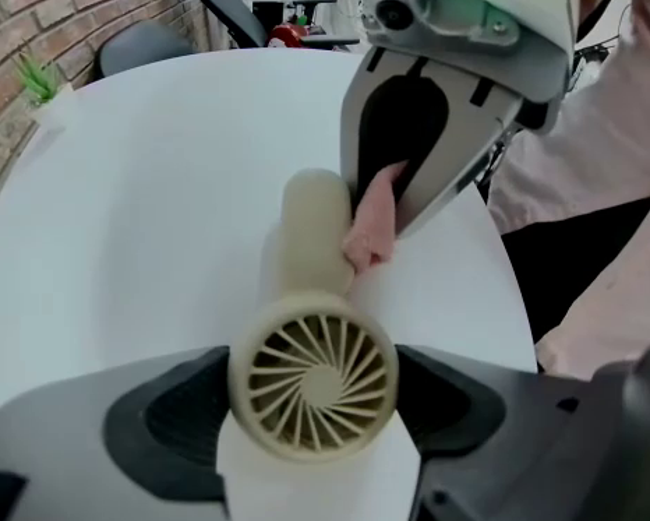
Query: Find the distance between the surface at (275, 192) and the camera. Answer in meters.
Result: 0.144 m.
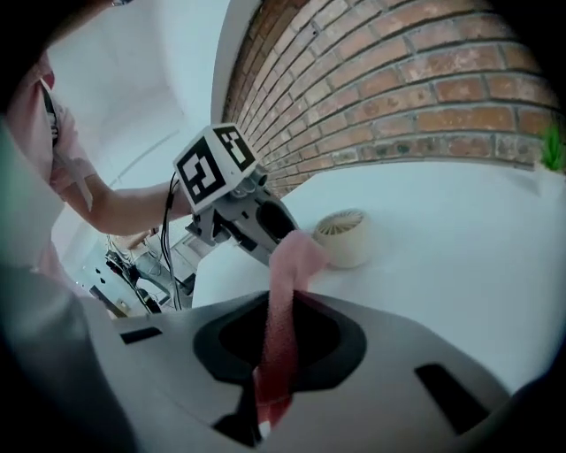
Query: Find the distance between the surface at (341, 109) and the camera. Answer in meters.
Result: 0.305 m.
